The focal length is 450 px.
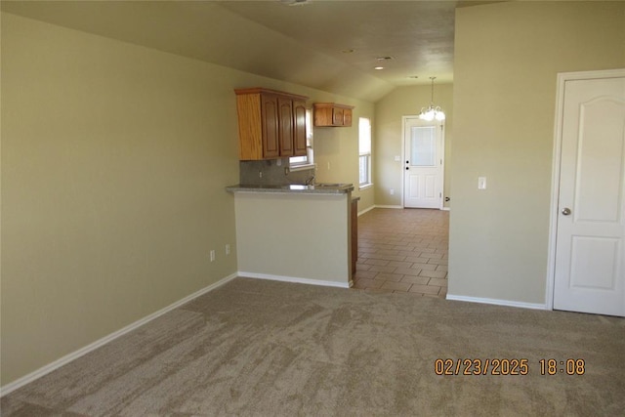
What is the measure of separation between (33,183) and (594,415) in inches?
141

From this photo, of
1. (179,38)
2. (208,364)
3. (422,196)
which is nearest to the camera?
(208,364)

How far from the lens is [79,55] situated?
10.2 ft

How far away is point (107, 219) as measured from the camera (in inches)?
134

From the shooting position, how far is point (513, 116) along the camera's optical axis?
3.81m

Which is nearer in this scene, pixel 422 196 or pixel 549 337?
pixel 549 337

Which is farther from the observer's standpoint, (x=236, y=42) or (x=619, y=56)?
(x=236, y=42)

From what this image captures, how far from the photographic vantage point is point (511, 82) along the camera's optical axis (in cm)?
378

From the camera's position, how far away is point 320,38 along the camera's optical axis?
4773 mm

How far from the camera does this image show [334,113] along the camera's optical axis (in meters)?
7.17

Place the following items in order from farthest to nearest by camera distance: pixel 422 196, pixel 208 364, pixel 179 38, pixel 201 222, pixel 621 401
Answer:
pixel 422 196 > pixel 201 222 > pixel 179 38 > pixel 208 364 > pixel 621 401

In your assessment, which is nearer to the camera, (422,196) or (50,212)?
(50,212)

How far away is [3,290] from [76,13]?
5.96 feet

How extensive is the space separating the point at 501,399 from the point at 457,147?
2.19 m

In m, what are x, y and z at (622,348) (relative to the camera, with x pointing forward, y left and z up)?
(3.19, -2.22, -1.00)

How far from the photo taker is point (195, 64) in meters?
4.27

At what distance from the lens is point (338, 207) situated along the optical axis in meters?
4.64

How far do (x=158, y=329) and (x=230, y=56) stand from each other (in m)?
2.72

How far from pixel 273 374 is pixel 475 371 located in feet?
4.36

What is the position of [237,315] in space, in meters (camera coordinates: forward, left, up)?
(3.96, 0.66, -0.95)

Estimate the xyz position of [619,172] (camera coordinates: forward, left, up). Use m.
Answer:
(3.61, -2.49, 0.29)

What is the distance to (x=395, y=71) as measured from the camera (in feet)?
24.0

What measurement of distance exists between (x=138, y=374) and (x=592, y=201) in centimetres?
375
